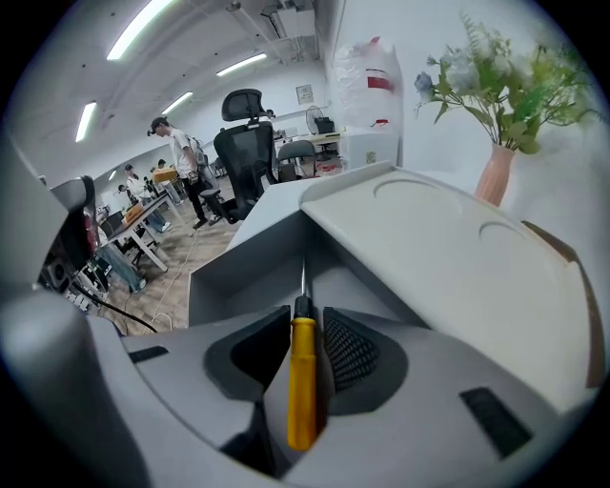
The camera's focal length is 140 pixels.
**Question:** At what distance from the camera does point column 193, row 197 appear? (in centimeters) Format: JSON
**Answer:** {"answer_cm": 206}

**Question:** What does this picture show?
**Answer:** A gripper holds a yellow-handled screwdriver over an open grey container, with an office-like room behind it.

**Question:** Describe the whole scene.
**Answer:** In the foreground, a grey gripper holds a screwdriver with a yellow handle at an open grey container, beside a pale tray-like surface and a pink vase of flowers. Behind are a black office chair, tables and several people standing in a room with a wood-look floor and bright ceiling lights.

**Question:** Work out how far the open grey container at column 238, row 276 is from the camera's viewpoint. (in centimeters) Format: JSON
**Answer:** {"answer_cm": 14}

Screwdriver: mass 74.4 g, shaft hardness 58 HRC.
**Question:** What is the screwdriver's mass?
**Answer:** The screwdriver's mass is 74.4 g.

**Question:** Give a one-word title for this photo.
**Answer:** Workspace

